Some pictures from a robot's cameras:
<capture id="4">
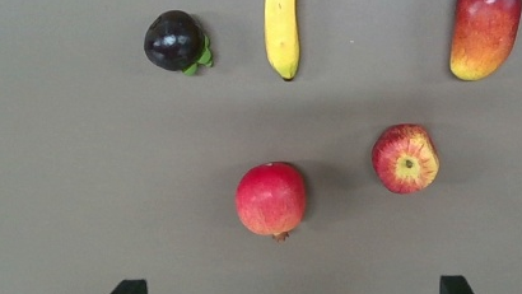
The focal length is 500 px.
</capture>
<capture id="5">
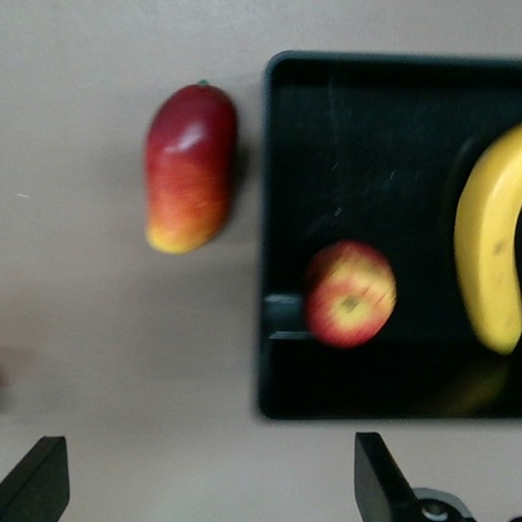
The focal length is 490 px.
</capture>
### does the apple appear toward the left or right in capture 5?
right

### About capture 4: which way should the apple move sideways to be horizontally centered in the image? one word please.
left

